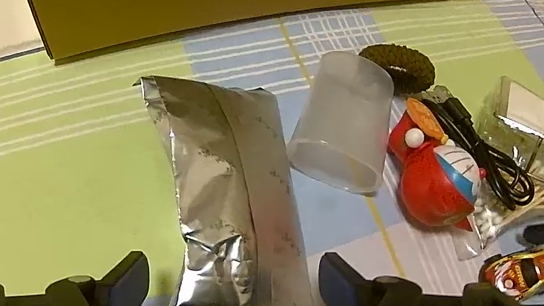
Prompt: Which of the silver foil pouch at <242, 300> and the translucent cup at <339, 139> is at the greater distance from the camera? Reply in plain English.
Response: Of the silver foil pouch at <242, 300> and the translucent cup at <339, 139>, the camera is farther from the translucent cup.

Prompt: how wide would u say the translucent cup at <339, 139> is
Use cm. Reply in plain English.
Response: The width of the translucent cup at <339, 139> is 4.9 centimetres.

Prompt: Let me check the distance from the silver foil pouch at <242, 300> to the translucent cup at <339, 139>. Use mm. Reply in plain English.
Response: In the real scene, the silver foil pouch at <242, 300> and the translucent cup at <339, 139> are separated by 114 millimetres, point to point.

